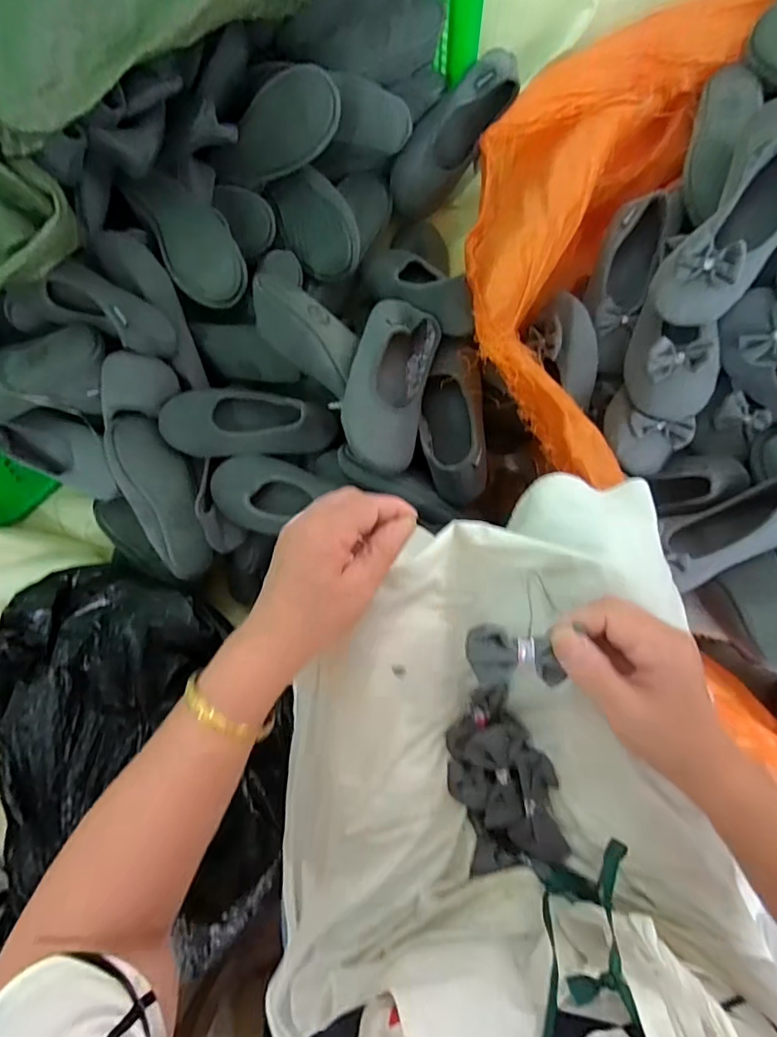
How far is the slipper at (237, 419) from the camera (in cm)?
68.1
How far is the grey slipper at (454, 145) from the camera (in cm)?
75.5
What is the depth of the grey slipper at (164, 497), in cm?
70.6
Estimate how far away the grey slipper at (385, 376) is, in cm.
63.5
